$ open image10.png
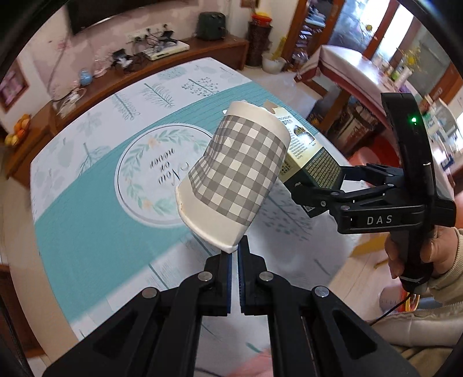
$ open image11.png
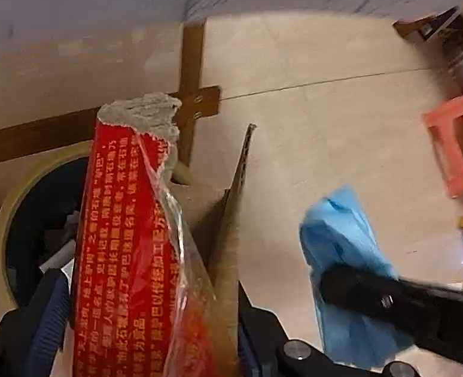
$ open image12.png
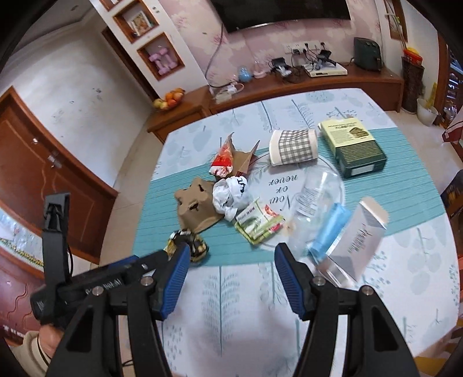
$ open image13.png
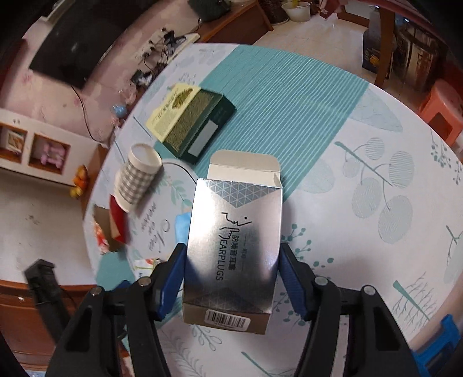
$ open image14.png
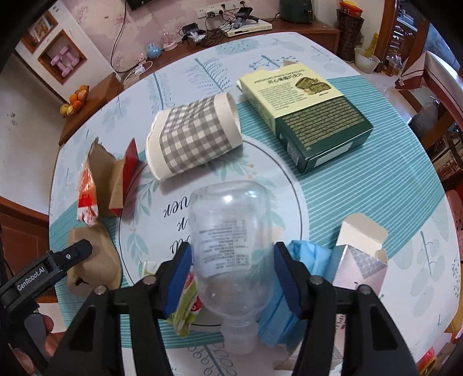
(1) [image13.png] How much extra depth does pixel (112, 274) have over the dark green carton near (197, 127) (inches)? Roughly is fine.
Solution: 4 inches
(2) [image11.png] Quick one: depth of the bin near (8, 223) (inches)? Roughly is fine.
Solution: 12 inches
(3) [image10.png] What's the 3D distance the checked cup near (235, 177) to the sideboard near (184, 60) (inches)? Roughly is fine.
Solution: 56 inches
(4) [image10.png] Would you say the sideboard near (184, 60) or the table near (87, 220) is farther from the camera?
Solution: the sideboard
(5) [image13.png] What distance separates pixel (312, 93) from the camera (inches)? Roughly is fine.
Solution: 6 inches
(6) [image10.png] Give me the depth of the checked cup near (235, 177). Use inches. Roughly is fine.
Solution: 4 inches
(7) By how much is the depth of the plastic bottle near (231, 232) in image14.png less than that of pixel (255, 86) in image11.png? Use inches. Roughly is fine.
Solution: 25 inches
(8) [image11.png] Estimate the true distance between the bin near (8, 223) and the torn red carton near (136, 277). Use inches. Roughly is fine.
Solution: 11 inches
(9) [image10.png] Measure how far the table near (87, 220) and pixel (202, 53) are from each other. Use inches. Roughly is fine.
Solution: 58 inches
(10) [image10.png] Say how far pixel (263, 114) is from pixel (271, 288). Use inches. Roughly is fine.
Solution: 4 inches
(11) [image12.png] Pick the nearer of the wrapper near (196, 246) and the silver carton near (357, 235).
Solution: the silver carton
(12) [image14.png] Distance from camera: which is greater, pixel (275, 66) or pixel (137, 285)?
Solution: pixel (275, 66)
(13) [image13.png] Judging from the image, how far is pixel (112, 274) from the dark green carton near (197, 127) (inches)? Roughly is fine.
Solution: 14 inches
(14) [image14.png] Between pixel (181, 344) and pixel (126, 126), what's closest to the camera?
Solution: pixel (181, 344)
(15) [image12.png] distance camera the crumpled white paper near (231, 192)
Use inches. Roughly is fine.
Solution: 10 inches
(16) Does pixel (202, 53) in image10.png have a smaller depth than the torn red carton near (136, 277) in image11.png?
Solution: no
